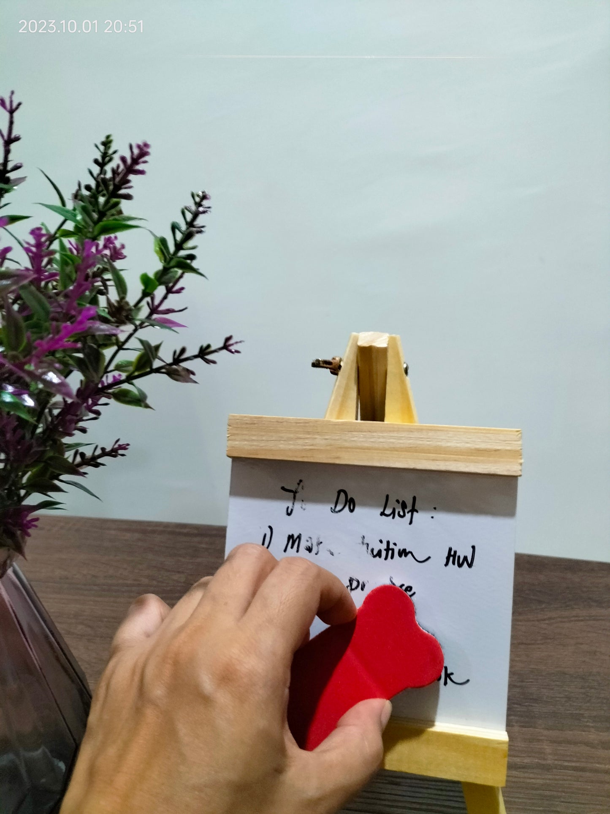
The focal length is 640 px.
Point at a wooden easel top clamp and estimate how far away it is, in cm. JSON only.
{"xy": [376, 422], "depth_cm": 33.1}
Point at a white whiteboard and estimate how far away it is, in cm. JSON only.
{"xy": [402, 561], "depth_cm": 32.6}
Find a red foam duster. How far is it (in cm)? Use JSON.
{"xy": [359, 663], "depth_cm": 30.8}
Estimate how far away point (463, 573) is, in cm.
32.1
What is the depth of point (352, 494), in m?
0.333
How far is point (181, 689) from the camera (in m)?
0.246
